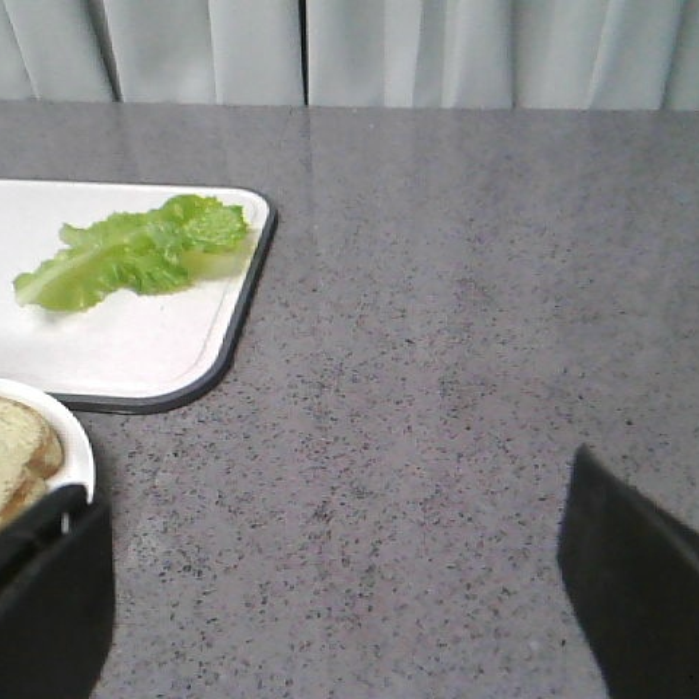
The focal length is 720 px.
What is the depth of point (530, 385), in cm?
39.9
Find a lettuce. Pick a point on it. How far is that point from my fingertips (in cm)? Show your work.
Where the fingertips would meet: at (335, 529), depth ≈ 11.7 cm
Lettuce: at (141, 254), depth ≈ 47.6 cm
Forward = object depth - fingertip depth = 47.6 - 11.7 = 35.9 cm
Right of the fingertips ≈ -11.9 cm
Down from the fingertips ≈ -8.4 cm
Straight-line distance = √(forward² + right² + down²) = √(35.9² + (-11.9)² + (-8.4)²) = 38.7 cm
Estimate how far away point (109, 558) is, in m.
0.116
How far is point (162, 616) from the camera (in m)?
0.300
